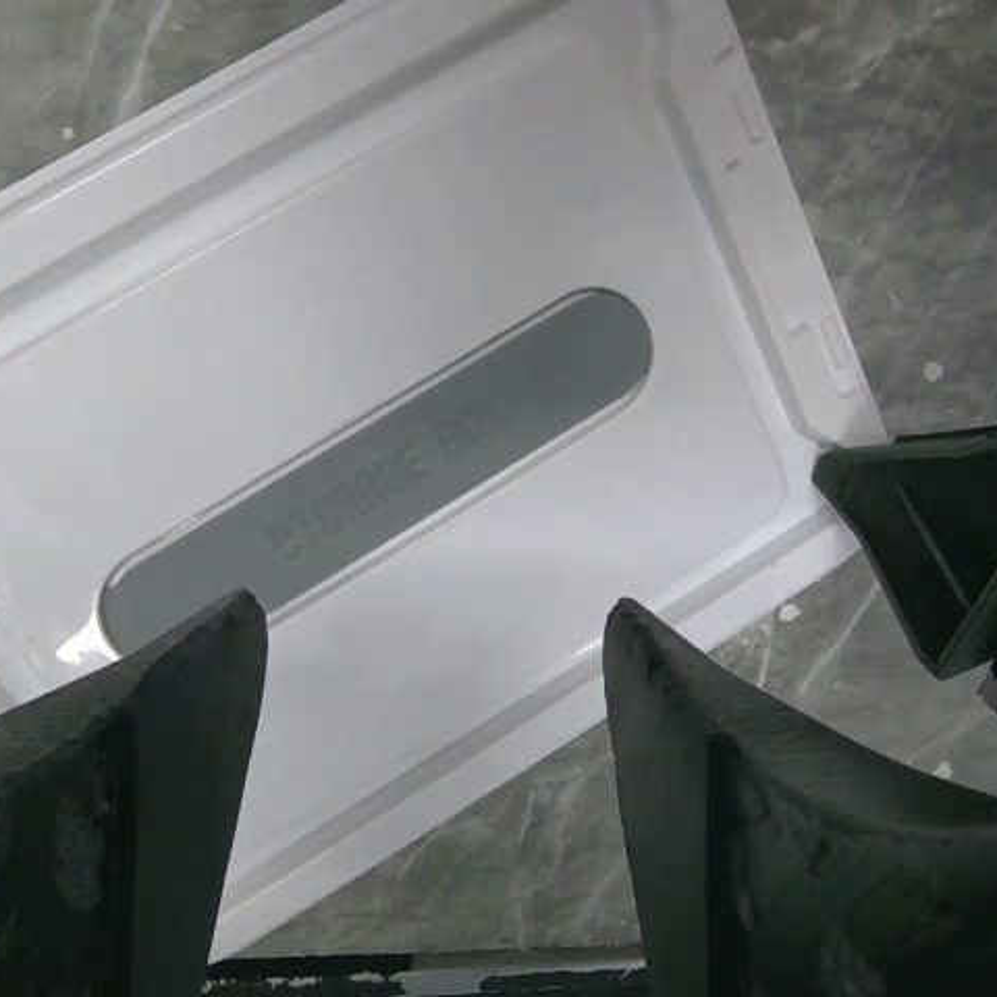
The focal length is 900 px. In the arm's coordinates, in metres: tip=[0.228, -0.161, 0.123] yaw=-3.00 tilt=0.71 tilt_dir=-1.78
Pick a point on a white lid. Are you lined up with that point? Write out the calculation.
White lid: at (437, 248)
Where the gripper would land if it went straight down: (333, 477)
Offset right in the image ~ 0.030 m
Offset up in the image ~ 0.064 m
Image right, in the arm's axes = (cos(yaw), sin(yaw)) = (cos(-3.00), sin(-3.00)) = (-0.990, -0.141)
Image up, in the arm's axes = (-sin(yaw), cos(yaw)) = (0.141, -0.990)
Move = offset right * image right + offset up * image up = 0.030 * (-0.990, -0.141) + 0.064 * (0.141, -0.990) = (-0.021, -0.068) m
New position = tip + move = (0.228, -0.161) + (-0.021, -0.068) = (0.207, -0.229) m
Distance to move = sqrt((-0.021)**2 + (-0.068)**2) = 0.071 m
Lined up (within 0.02 m)? 0.071 >= 0.02, so no
